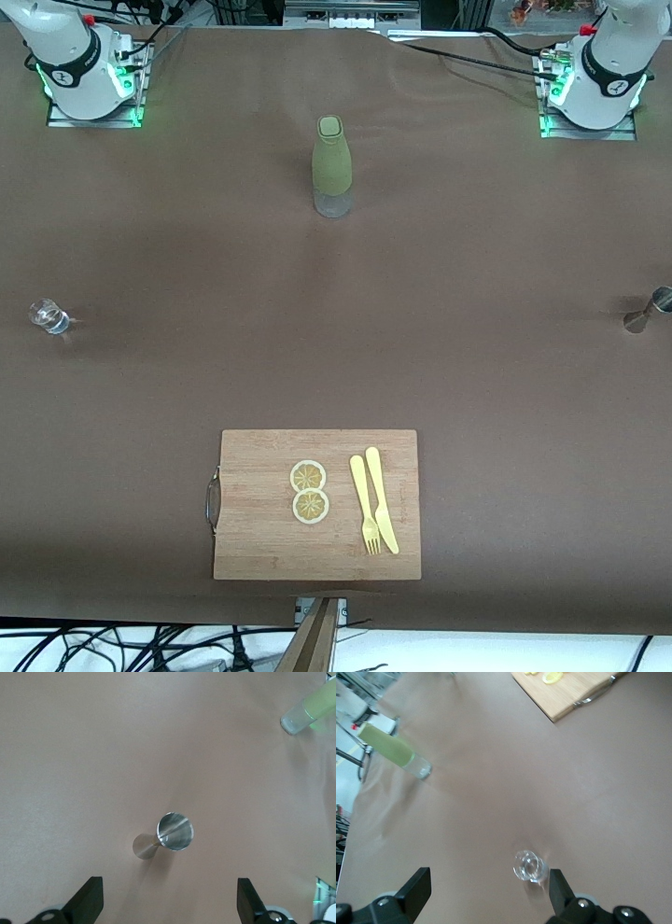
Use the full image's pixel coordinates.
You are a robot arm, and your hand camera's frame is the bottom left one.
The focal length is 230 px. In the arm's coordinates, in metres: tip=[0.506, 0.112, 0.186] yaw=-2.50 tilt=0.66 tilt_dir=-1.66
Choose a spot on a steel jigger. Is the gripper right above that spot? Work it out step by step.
Steel jigger: at (167, 835)
Going straight down, the gripper lands at: (116, 886)
Gap right in the picture ≈ 0.034 m
Gap up in the picture ≈ 0.056 m
Picture right, in the arm's axes = (cos(yaw), sin(yaw)) = (cos(-2.50), sin(-2.50)) = (-0.801, -0.598)
Picture up, in the arm's axes = (-sin(yaw), cos(yaw)) = (0.598, -0.801)
Move = gap right × picture right + gap up × picture up = 0.034 × (-0.801, -0.598) + 0.056 × (0.598, -0.801) = (0.006, -0.065) m
New position = tip + move = (0.506, 0.112) + (0.006, -0.065) = (0.512, 0.047) m
Length of the move = √(0.006² + (-0.065)²) = 0.065 m
Lined up (within 0.02 m)? 0.065 ≥ 0.02, so no
